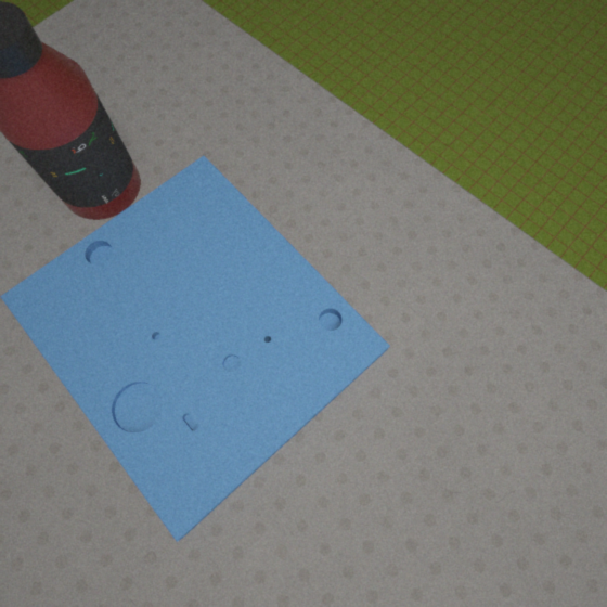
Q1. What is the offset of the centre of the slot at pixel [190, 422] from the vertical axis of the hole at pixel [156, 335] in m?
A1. 0.052

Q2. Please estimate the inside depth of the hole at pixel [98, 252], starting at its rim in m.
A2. 0.007

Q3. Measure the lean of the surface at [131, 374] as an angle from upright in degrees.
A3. 90

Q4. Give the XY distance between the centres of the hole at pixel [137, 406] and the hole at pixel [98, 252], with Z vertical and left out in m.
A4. 0.096

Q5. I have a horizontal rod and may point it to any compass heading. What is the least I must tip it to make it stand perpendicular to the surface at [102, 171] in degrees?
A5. 0

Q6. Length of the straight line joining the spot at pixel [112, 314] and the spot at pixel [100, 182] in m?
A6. 0.077

